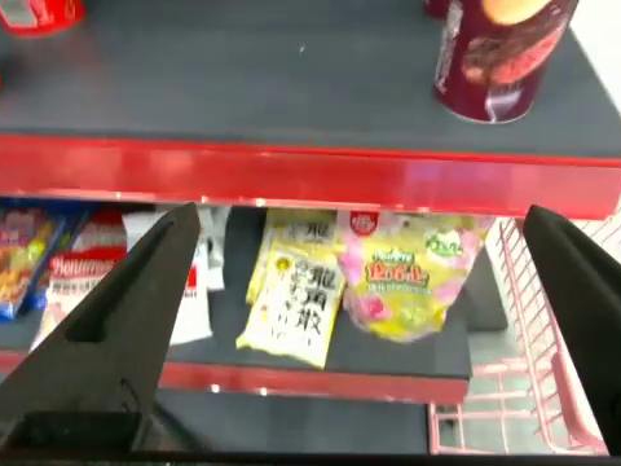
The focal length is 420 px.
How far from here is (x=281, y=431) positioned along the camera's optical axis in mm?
924

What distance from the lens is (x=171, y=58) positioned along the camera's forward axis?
33.4cm

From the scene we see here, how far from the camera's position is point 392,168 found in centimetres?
26.0

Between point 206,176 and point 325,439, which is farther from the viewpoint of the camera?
point 325,439

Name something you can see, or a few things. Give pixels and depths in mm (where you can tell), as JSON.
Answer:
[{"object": "maroon can", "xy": [503, 52], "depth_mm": 226}, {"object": "pink wire cart", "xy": [549, 351]}]

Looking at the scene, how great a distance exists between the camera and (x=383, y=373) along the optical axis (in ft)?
1.93

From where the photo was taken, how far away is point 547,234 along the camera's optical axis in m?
0.11

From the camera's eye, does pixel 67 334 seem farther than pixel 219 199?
No

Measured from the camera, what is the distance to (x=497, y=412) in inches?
38.41

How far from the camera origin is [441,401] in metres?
0.60

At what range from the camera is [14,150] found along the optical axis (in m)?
0.29

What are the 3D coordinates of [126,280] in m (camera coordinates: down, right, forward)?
(0.010, -0.039, 0.092)

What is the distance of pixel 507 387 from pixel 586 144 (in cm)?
95.5

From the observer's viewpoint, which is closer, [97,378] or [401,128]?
[97,378]

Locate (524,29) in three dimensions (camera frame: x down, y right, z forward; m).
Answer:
(-0.105, 0.110, 0.214)

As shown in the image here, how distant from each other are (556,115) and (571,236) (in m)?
0.20

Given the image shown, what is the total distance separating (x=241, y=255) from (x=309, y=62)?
0.45 metres

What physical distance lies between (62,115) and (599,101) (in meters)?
0.36
